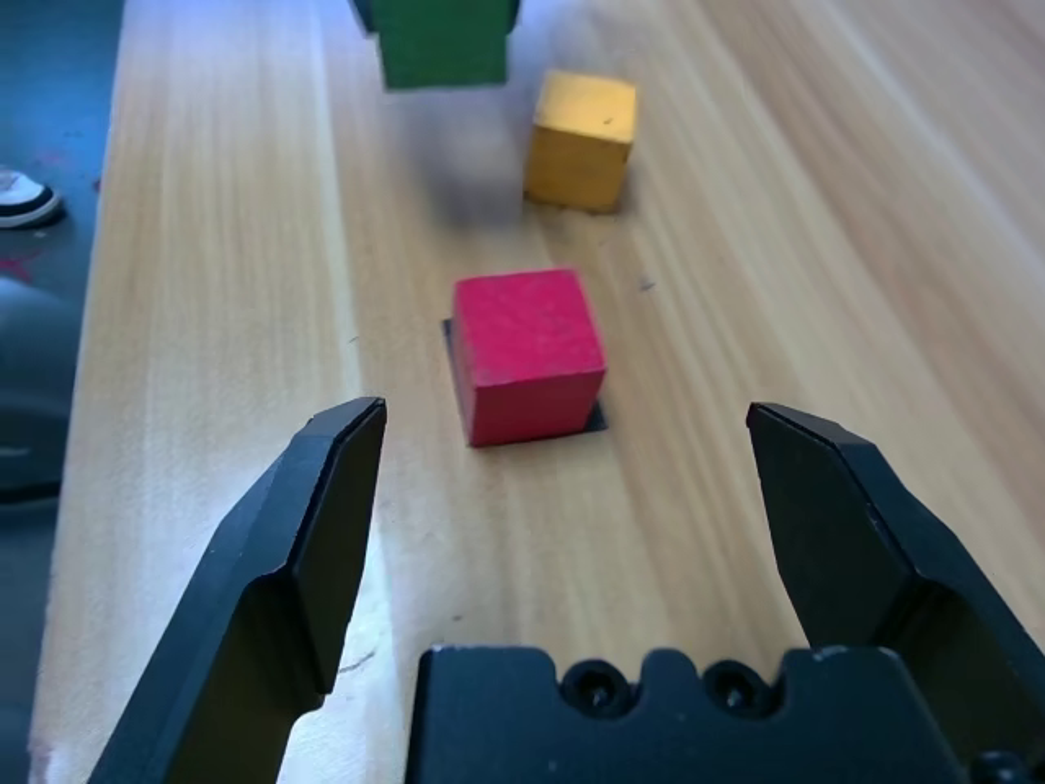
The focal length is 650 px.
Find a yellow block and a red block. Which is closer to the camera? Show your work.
Yellow block: pixel (585, 113), depth ≈ 25.5 cm
Red block: pixel (528, 350), depth ≈ 19.0 cm
Depths: 19.0 < 25.5
Answer: red block
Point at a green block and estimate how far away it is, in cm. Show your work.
Pixel: (436, 41)
Edges: (379, 44), (506, 44)
Span in pixels = 506 − 379 = 127 px
True span ≈ 3.9 cm
Depth = focal length × true span / span in pixels = 650 × 3.9 / 127 = 20.0 cm
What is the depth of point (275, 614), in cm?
7.9
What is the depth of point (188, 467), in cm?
19.9
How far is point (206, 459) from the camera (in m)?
0.201
